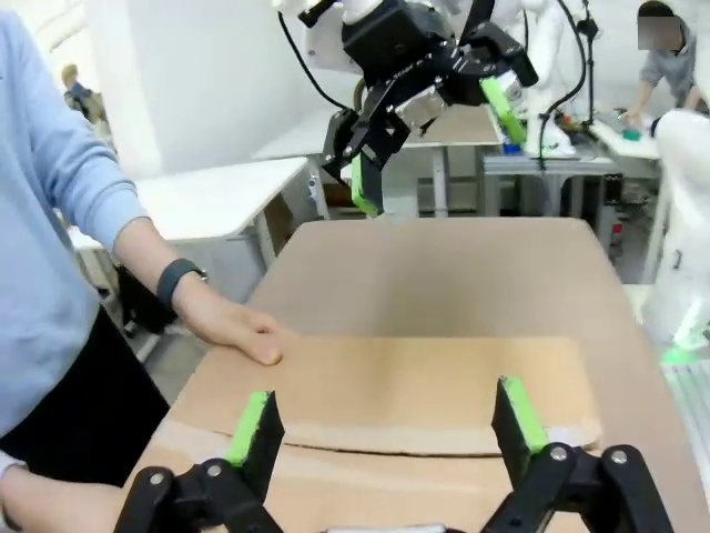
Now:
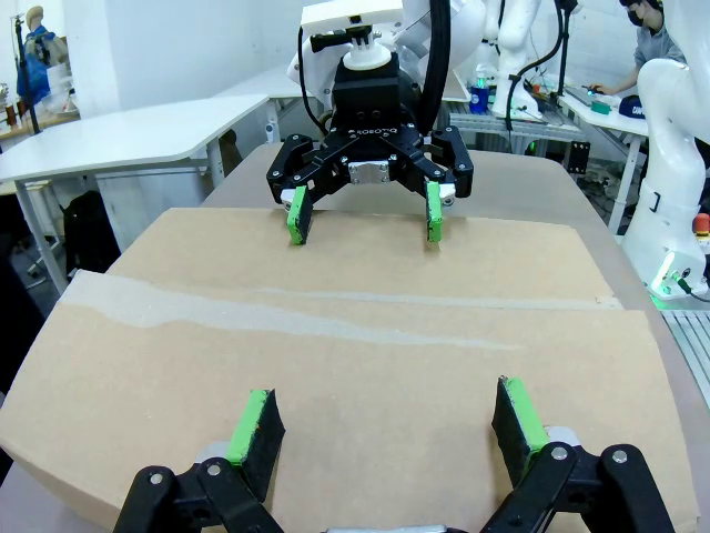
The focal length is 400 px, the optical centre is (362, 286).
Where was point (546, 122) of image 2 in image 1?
[578, 158]
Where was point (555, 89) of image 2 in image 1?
[586, 117]
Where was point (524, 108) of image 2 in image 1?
[556, 145]
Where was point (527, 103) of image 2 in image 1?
[559, 140]
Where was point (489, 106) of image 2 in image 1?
[522, 145]
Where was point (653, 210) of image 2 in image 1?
[676, 267]
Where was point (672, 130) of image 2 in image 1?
[693, 190]
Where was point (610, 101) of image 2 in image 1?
[640, 124]
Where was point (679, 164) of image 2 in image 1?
[701, 225]
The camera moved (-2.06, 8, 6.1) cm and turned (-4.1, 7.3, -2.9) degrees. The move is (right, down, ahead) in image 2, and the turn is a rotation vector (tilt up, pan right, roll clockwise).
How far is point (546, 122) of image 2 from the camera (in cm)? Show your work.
In image 1: (578, 158)
Lens distortion: too large to triangulate
Depth by eye ~ 143.4 cm
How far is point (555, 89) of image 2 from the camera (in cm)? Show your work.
In image 1: (586, 117)
Lens distortion: too large to triangulate
Depth by eye ~ 183.4 cm
